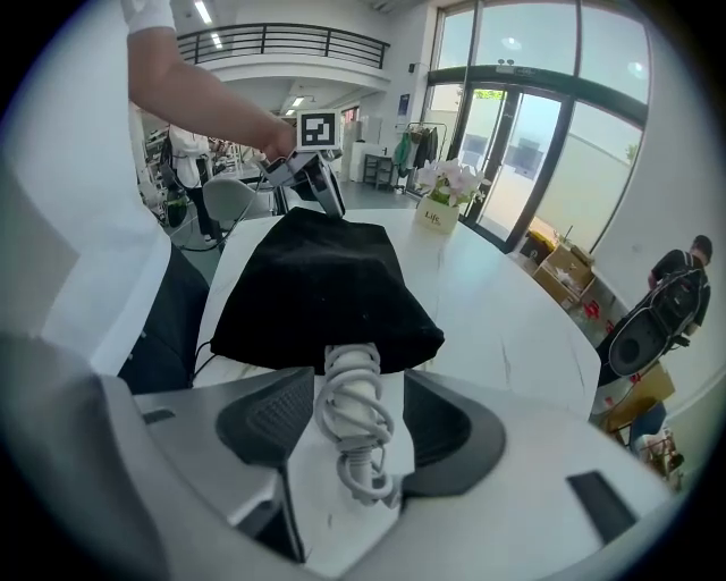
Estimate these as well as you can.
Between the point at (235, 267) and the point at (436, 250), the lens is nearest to the point at (235, 267).
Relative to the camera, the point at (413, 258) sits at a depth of 0.339 m.
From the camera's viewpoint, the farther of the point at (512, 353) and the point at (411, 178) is the point at (411, 178).
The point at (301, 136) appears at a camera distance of 0.204 m.
